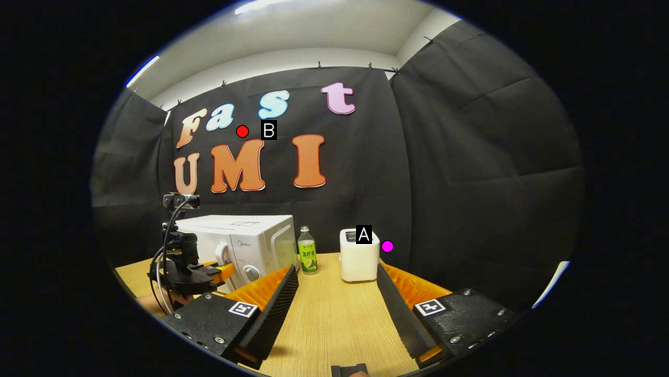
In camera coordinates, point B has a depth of 77.5 centimeters.
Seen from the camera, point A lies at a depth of 80.0 centimeters.
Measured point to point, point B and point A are 108.0 centimeters apart.
